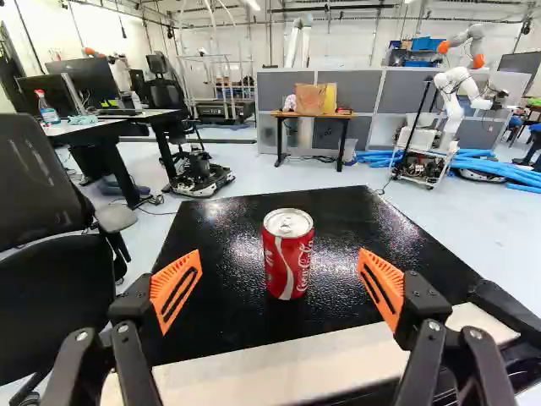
the point at [287, 11] → the desk at [111, 126] length: 622 centimeters
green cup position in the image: Can't see any green cup
red drink can position in the image: [289, 259]
